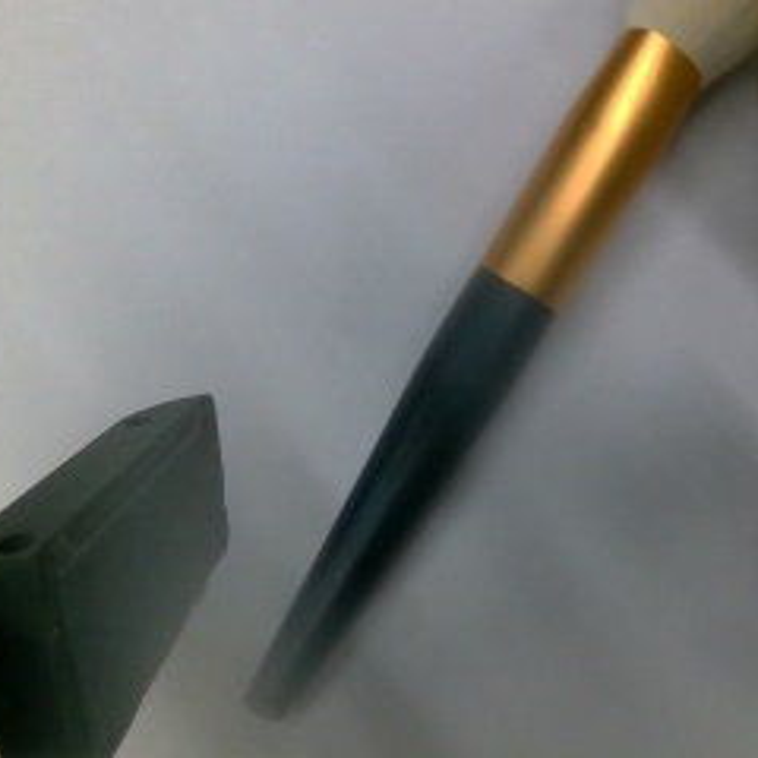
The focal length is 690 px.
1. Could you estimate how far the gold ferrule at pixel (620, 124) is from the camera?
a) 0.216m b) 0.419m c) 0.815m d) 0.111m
d)
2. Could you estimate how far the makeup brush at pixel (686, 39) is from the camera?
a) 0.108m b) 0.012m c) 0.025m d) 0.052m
a)
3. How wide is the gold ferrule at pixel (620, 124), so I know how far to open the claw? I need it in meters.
0.016m
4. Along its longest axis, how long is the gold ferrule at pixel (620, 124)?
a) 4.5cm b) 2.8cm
a)
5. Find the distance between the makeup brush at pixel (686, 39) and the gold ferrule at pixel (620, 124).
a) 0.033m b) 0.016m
b)
